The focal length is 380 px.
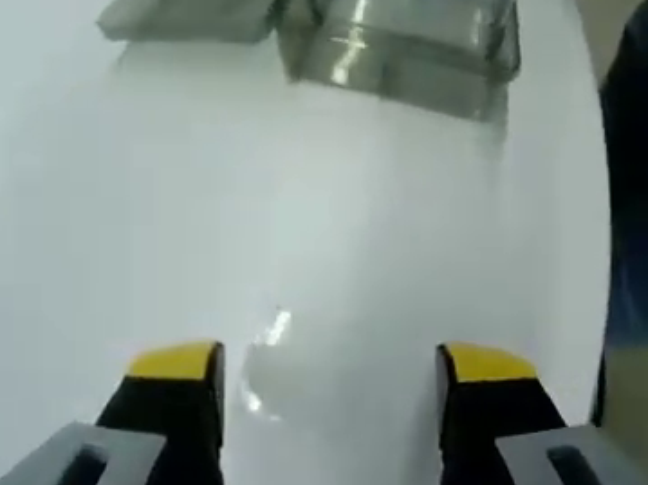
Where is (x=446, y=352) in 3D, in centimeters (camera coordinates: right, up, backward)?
(3.4, -3.2, -10.2)

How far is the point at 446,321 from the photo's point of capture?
161 mm

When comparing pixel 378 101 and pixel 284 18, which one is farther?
pixel 378 101

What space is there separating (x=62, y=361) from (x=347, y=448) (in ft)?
0.47

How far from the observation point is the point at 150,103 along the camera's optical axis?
0.633 feet

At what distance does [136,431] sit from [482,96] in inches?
7.25

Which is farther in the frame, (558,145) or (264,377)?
(558,145)

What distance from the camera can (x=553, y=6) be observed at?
0.21 metres

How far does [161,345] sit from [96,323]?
0.125 feet

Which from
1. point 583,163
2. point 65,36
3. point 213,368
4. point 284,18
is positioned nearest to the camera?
point 213,368

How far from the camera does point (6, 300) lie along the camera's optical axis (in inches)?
6.47

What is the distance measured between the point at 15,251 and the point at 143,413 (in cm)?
17.2

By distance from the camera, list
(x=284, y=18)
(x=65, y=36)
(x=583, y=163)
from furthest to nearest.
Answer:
1. (x=65, y=36)
2. (x=583, y=163)
3. (x=284, y=18)

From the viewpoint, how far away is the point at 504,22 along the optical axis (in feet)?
0.53

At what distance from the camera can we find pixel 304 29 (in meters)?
0.15

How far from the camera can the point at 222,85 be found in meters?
0.20

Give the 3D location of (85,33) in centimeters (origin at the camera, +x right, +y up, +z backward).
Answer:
(-18.0, 14.8, -21.3)

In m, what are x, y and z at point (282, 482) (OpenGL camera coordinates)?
(-0.018, -0.107, -0.145)

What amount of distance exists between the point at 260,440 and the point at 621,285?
0.34 metres

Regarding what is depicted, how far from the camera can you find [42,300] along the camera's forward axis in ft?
0.54

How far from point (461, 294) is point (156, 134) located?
0.572 feet

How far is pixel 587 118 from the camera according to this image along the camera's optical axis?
186 millimetres

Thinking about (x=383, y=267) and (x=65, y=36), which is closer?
(x=383, y=267)
